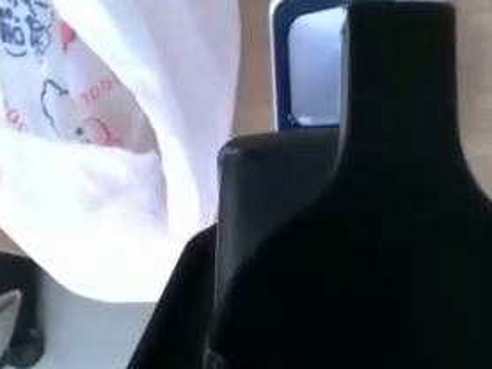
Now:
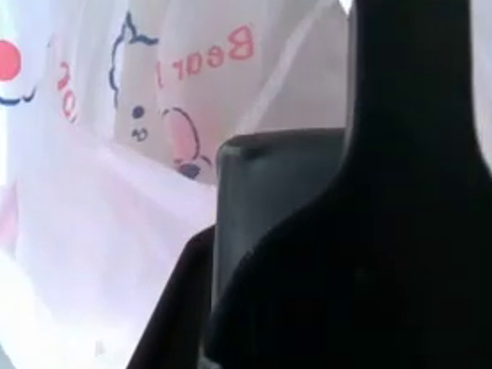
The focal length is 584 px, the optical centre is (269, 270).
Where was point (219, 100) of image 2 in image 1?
[120, 107]
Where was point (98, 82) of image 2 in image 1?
[37, 115]
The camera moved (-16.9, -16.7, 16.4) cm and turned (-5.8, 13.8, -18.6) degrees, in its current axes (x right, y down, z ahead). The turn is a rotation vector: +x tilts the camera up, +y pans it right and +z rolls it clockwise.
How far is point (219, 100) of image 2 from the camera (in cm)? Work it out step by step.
Match in image 1: (120, 107)
Lens distortion: small
Without the rotation = (120, 107) rotated by (5.8, -13.8, 18.6) degrees = (31, -45)
Disparity in x = 31 - 219 = -188 px
Pixels from centre = 31 - 269 = -238 px
Depth = (focal length * move right - pixels from centre * move ahead) / disparity = (584 * (-16.9) - (-238) * 16.4) / (-188) = (-9869.6 - (-3903.2)) / (-188) = -5966.4 / (-188) = 31.7 cm
